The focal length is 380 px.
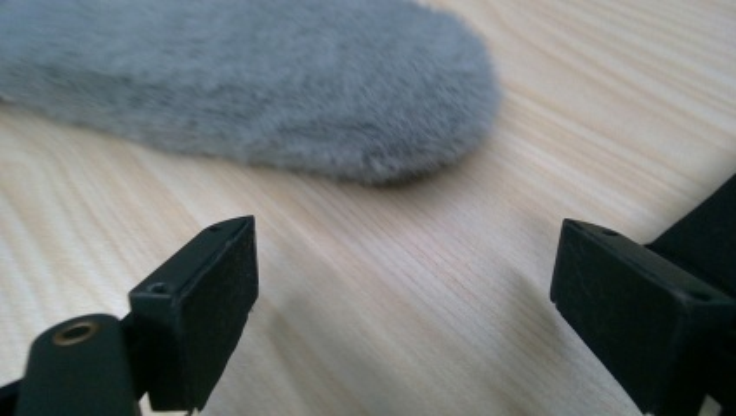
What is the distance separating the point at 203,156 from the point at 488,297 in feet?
0.35

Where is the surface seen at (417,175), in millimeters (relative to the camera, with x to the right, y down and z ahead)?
(17, -11, 129)

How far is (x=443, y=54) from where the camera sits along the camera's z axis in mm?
114

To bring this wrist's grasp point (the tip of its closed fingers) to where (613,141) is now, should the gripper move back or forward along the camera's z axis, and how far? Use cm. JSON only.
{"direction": "forward", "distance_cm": 2.2}

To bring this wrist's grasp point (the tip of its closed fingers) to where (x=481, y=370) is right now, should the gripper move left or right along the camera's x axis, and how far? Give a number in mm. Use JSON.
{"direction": "right", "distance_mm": 22}

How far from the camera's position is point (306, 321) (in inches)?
4.24

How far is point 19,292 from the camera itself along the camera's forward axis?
114 mm

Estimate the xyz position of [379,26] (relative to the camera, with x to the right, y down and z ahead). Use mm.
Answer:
(4, -56, 117)

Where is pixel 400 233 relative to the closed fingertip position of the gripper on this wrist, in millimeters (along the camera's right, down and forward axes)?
(2, 2, 7)

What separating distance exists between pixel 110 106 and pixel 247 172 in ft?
0.16

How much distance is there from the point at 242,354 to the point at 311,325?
0.067 feet

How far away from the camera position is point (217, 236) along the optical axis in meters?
0.08

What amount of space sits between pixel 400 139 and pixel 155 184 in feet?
0.28

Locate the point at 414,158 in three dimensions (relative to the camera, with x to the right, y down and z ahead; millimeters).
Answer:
(14, -15, 114)

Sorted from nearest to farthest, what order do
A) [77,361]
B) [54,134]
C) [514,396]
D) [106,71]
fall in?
1. [77,361]
2. [514,396]
3. [106,71]
4. [54,134]

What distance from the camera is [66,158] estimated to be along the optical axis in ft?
0.45

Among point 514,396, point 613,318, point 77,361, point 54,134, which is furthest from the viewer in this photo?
point 54,134

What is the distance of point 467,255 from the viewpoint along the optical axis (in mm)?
116

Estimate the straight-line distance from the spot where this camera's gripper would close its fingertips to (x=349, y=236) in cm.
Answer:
1.6

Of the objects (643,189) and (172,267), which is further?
(643,189)

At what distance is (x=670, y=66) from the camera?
0.493 ft

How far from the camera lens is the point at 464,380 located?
0.10 m

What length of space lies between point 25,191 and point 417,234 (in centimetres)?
13.7

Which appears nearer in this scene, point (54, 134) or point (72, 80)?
point (72, 80)

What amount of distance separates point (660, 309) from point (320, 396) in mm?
78

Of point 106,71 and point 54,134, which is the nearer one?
point 106,71

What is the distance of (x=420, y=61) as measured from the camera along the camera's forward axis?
0.368ft
